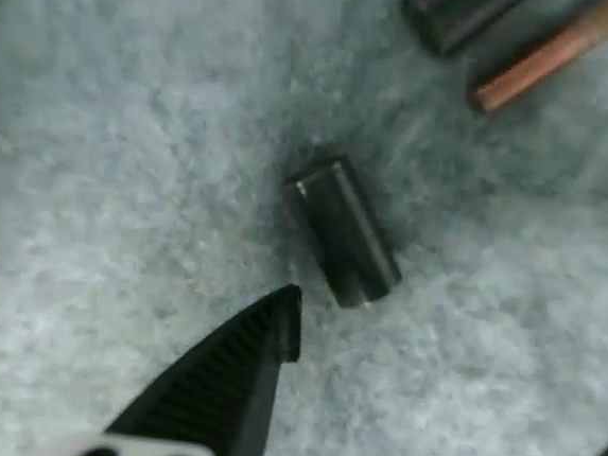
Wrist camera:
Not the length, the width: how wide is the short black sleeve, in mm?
18 millimeters
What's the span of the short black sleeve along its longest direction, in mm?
37 millimeters
